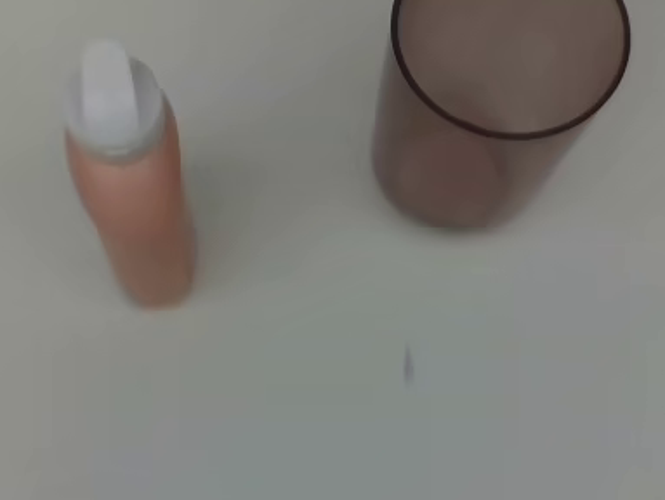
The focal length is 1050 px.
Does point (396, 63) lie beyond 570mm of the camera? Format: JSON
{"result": false}
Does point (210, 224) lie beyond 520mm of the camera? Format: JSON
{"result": false}
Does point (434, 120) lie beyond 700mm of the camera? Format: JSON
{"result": false}
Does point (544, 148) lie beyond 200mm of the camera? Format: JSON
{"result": true}
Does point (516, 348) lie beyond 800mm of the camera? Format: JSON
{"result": false}
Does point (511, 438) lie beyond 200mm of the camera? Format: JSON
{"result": true}
